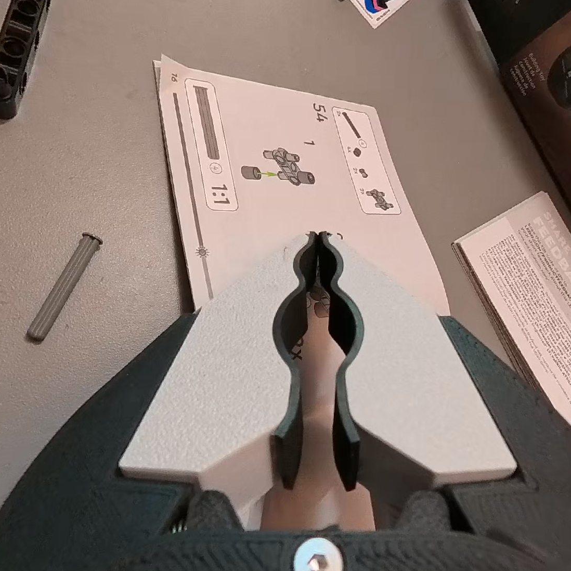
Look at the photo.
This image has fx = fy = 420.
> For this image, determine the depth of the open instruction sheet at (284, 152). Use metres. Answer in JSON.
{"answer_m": 0.167}
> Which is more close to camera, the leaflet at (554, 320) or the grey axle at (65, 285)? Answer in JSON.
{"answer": "grey axle"}
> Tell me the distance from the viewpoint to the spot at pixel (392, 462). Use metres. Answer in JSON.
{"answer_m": 0.067}
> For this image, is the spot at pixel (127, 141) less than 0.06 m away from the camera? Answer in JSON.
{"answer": false}
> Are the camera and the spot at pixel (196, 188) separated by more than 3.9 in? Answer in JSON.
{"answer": true}
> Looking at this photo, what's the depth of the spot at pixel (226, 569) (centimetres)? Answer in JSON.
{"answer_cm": 5.1}
